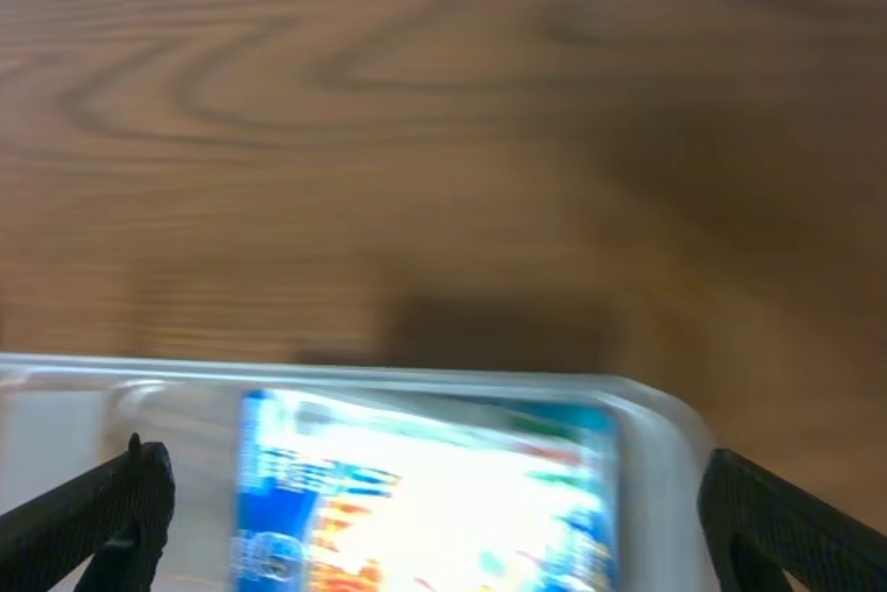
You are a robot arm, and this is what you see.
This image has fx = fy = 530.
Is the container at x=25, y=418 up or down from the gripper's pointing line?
Down.
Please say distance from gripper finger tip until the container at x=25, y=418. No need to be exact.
Roughly 0.37 m.
